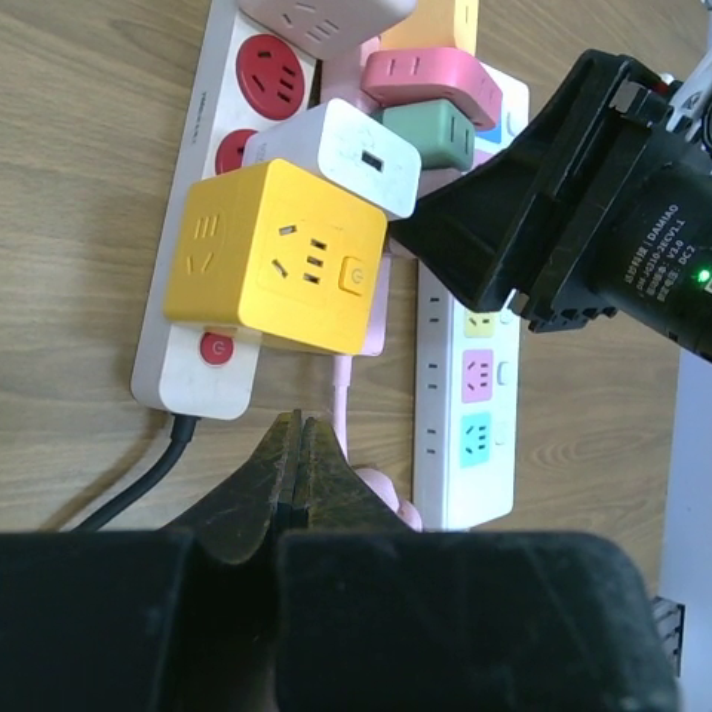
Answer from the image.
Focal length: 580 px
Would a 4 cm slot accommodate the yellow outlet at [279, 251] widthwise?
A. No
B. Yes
A. No
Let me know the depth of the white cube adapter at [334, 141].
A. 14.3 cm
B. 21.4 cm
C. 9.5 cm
B. 21.4 cm
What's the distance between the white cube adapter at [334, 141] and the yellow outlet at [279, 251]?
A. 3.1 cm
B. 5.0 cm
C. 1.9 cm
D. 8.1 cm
B. 5.0 cm
